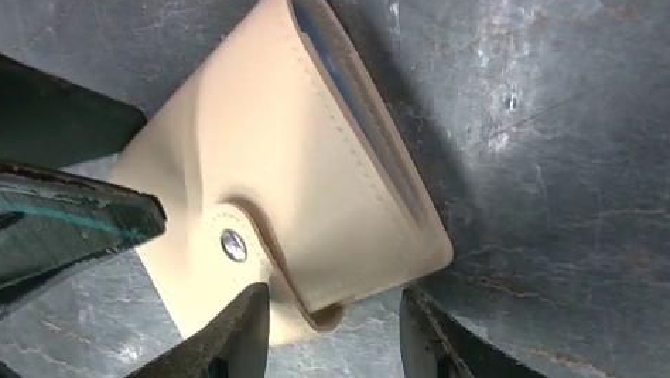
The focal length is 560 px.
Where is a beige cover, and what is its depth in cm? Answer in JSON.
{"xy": [256, 152], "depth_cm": 14.0}
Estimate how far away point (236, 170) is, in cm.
14.7
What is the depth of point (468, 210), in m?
0.135
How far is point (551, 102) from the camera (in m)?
0.116
